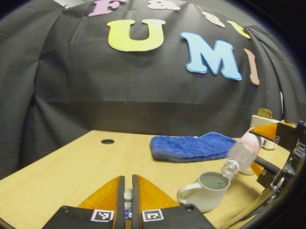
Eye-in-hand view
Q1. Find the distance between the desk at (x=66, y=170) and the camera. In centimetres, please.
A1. It's 22.8 centimetres away.

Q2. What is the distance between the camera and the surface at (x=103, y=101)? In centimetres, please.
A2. The depth is 60.6 centimetres.

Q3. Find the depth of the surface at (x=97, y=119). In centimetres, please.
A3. Approximately 62.9 centimetres.

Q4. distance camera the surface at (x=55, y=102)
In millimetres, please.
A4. About 561 millimetres.

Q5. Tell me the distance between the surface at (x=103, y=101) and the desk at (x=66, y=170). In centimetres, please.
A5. Straight line: 45.5 centimetres.

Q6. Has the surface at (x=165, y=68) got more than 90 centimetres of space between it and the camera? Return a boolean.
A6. false

